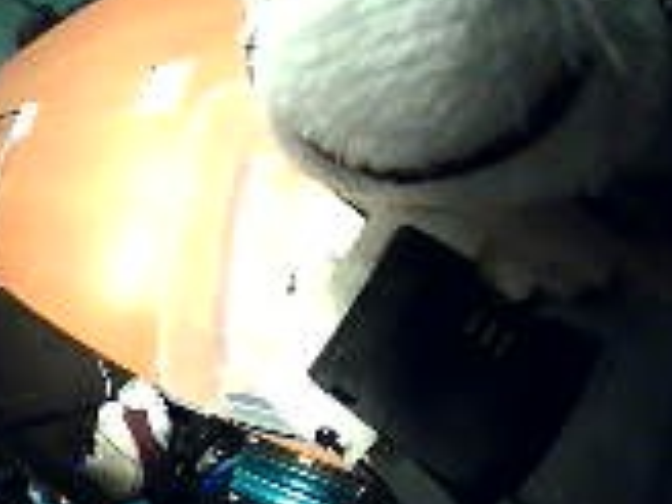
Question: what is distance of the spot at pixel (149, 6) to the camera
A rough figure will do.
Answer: around 80 cm

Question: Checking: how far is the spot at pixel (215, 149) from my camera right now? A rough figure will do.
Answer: around 45 cm

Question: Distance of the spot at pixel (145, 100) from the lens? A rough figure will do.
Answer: around 68 cm

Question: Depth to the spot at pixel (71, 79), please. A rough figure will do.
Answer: around 79 cm

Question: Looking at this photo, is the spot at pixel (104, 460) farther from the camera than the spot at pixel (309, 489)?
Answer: yes

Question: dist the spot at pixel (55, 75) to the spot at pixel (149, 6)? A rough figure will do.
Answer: around 51 cm

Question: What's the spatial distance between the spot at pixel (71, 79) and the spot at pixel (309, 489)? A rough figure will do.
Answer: around 146 cm

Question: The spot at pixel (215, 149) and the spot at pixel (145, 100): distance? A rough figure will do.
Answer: around 45 cm

